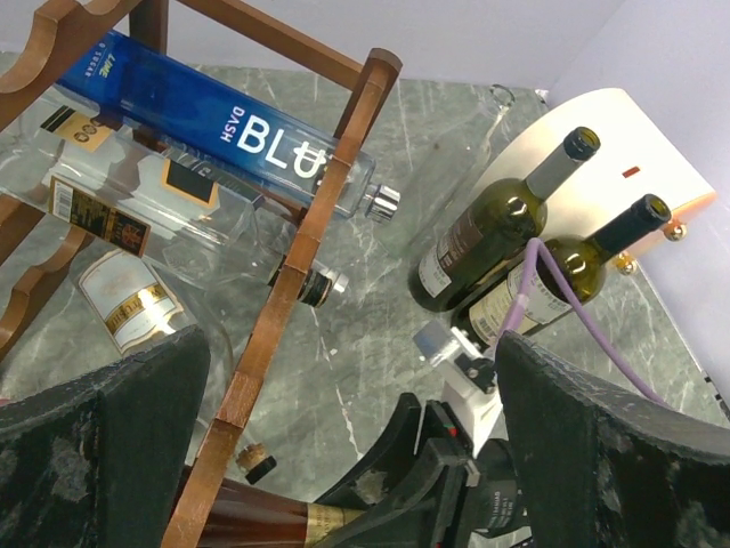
Operator: Which is farther from the spot the photo was taken from, pixel x=298, y=488 or pixel x=537, y=154? Return JSON.
Robot: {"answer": "pixel x=537, y=154"}
Operator: I'd like to know the distance between pixel x=161, y=212 and the rail at x=282, y=297. (in centimetres) Return JSON.
Robot: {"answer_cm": 13.3}
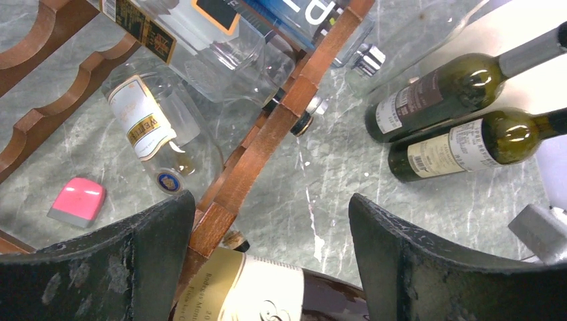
Operator: Which is farther from the spot the photo was taken from, pixel x=205, y=276 or pixel x=342, y=189? Return JSON.
Robot: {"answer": "pixel x=342, y=189"}
Operator: I'd like to know the distance between the wine rack at x=267, y=144 and pixel x=305, y=80. (in centimetres) Return JSON.
Robot: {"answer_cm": 4.7}
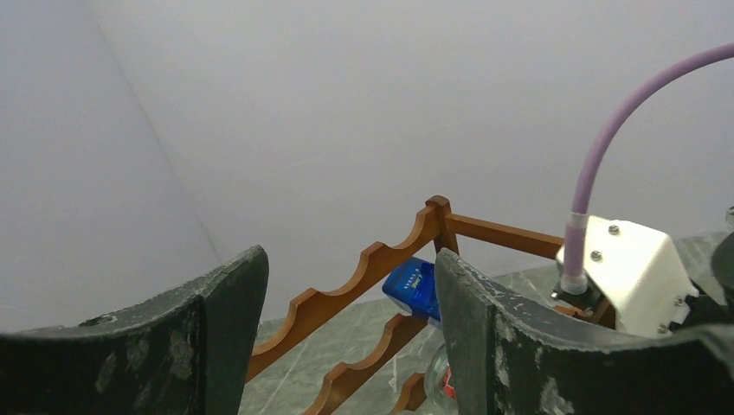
Operator: Which is farther from the spot the photo was taken from, the rails at x=346, y=290 or pixel x=58, y=48? Return JSON.
Robot: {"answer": "pixel x=58, y=48"}
Operator: I'd like to know the distance between pixel x=200, y=90 and the rails at x=346, y=290. (in centimetres) Return JSON.
Robot: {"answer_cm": 43.5}
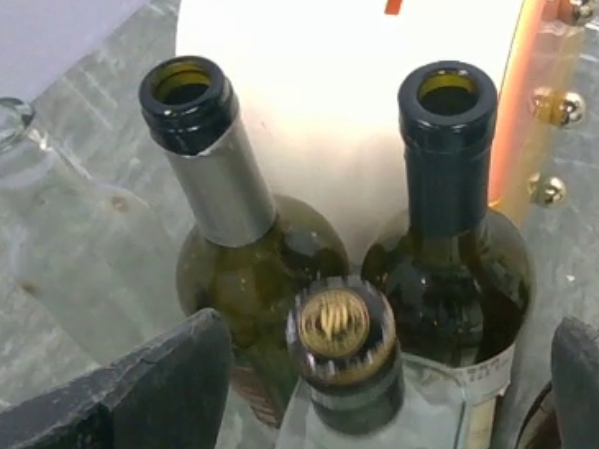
Operator: Which is farther from the spot the photo was taken from, the dark open bottle at x=448, y=176 or the gold cap at x=345, y=336? Return JSON.
Robot: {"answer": "dark open bottle"}
Operator: I'd like to know the distance between the dark open bottle at x=448, y=176 and the gold cap at x=345, y=336. (in centimetres) Return JSON.
Robot: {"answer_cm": 6.5}
